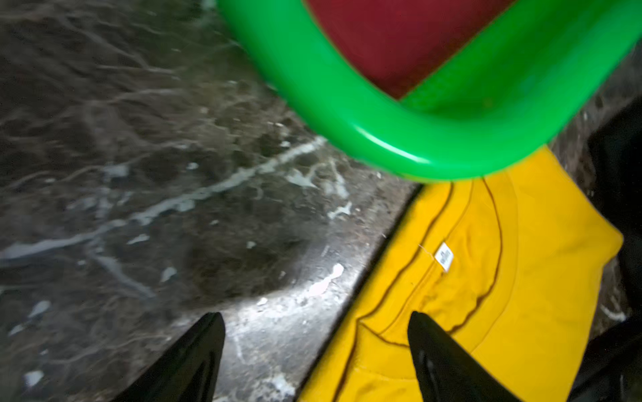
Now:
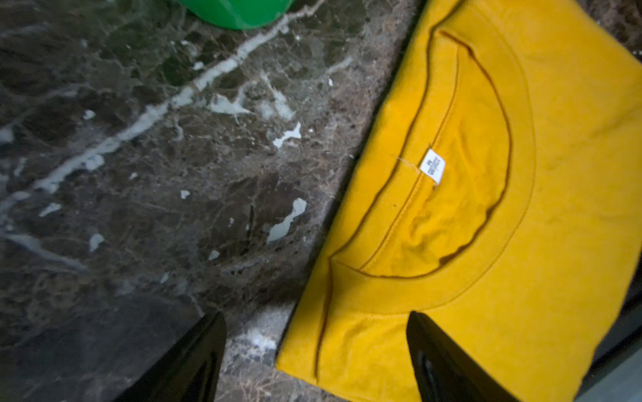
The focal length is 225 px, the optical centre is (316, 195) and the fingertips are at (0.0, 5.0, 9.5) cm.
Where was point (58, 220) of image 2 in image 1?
[142, 250]
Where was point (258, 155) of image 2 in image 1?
[314, 222]
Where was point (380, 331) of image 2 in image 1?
[385, 392]
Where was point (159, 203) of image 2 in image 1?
[229, 249]
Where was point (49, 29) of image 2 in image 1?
[181, 94]
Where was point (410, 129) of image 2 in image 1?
[431, 224]
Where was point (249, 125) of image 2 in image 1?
[313, 197]
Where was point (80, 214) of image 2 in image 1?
[162, 248]
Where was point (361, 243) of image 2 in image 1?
[384, 312]
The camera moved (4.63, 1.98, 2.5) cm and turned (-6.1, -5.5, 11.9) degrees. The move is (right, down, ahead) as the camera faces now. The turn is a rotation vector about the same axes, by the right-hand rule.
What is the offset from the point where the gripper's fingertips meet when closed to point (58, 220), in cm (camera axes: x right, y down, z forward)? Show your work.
Match in image 1: (142, 250)
Lens distortion: small
Without the rotation = (142, 250) rotated by (6.1, 5.5, -11.9) degrees = (189, 252)
Parallax in x = 189 − 58 = 131 px
Pixels from centre = 189 − 316 = -127 px
Depth = (focal length × move right − pixels from centre × move ahead) / parallax = (225 × 4.63 − (-127) × 2.5) / 131 = (1041.75 − (-317.5)) / 131 = 1359.25 / 131 = 10.4 cm
Right of the camera = (x − centre x) × depth / focal length = (58 − 316) × 10.4 / 225 = -11.9 cm
Down from the camera = (y − centre y) × depth / focal length = (220 − 195) × 10.4 / 225 = 1.2 cm
From the fingertips = (right, down, depth) − fingertips = (-11.9, 1.2, 10.4) − (0.0, 5.0, 9.5) = (-11.9, -3.8, 0.9) cm
Between the fingers? no
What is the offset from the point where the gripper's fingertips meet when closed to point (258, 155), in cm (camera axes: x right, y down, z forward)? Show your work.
Match in image 1: (314, 222)
Lens distortion: small
Without the rotation = (314, 222) rotated by (6.1, 5.5, -11.9) degrees = (339, 196)
Parallax in x = 339 − 258 = 81 px
Pixels from centre = 339 − 316 = 23 px
Depth = (focal length × move right − pixels from centre × move ahead) / parallax = (225 × 4.63 − 23 × 2.5) / 81 = (1041.75 − 57.5) / 81 = 984.25 / 81 = 12.2 cm
Right of the camera ≈ -3.1 cm
Down from the camera ≈ -2.0 cm
From the fingertips = (right, down, depth) − fingertips = (-3.1, -2.0, 12.2) − (0.0, 5.0, 9.5) = (-3.1, -7.0, 2.7) cm
Between the fingers? no
